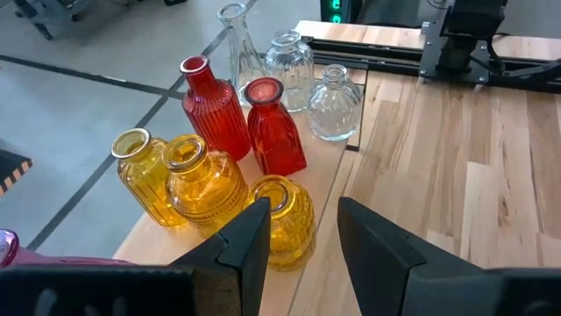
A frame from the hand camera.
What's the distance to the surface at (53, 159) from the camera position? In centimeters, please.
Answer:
Approximately 196.0 cm.
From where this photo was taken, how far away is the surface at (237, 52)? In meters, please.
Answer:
Approximately 0.364 m.
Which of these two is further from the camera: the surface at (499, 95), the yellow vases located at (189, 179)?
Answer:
The surface at (499, 95) is deeper.
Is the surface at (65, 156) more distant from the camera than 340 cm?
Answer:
no
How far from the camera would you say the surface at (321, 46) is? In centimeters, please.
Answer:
Maybe 71.8 cm.
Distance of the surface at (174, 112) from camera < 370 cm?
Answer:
yes
